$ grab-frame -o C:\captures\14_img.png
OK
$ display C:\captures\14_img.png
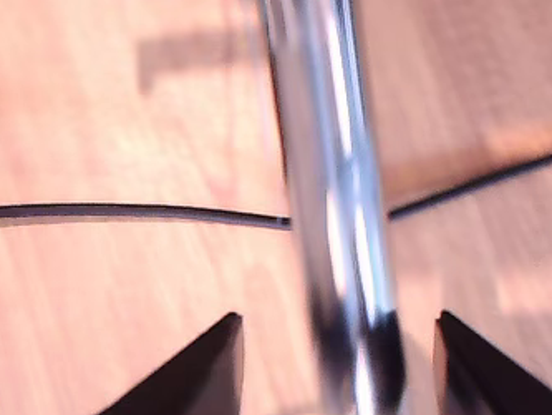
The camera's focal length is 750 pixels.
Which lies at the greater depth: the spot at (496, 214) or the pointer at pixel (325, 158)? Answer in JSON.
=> {"estimate": "spot at (496, 214)"}
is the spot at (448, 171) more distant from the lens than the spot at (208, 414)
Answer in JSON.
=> {"estimate": true}
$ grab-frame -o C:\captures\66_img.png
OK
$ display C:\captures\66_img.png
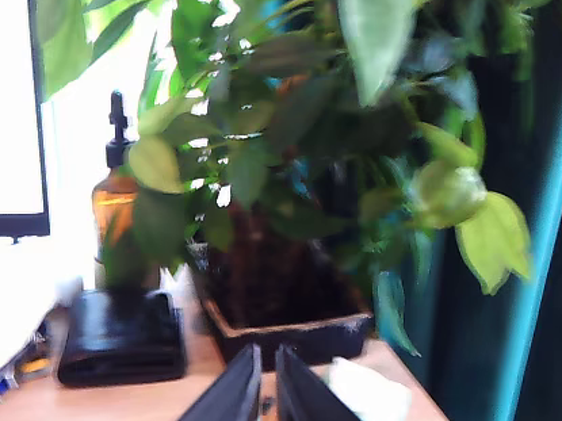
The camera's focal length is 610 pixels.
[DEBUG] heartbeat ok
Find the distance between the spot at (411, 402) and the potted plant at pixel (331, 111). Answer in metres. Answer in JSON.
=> {"estimate_m": 0.221}
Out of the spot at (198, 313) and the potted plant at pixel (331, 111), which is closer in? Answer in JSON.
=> {"estimate": "potted plant at pixel (331, 111)"}
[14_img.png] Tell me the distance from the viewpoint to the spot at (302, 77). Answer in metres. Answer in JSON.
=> {"estimate_m": 0.116}
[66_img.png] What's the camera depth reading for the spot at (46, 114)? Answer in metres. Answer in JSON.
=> {"estimate_m": 0.412}
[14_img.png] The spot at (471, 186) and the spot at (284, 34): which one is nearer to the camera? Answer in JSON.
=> {"estimate": "spot at (284, 34)"}
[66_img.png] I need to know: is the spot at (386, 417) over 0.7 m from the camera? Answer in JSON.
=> {"estimate": false}
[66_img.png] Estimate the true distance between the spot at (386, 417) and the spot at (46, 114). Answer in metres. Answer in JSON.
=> {"estimate_m": 0.308}
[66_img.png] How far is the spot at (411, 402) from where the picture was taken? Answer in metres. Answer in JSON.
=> {"estimate_m": 0.454}
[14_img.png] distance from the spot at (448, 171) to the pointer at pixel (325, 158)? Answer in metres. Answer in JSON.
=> {"estimate_m": 0.144}
